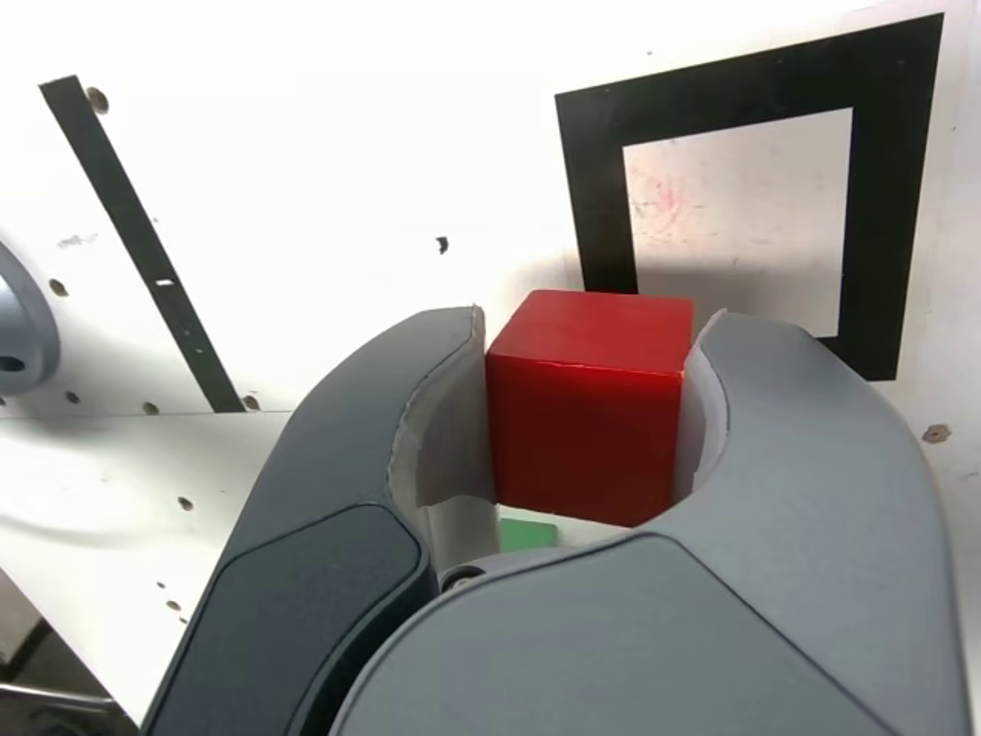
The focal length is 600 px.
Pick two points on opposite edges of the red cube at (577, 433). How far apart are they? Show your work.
Physical size ≈ 5.3 cm
Endpoints: (568, 514), (595, 293)
Size in the image = √((595 − 568)² + (514 − 293)²) = 223 px
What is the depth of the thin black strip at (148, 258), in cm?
23.8
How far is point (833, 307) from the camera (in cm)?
18.9
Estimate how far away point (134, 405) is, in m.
0.305
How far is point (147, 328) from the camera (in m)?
0.274
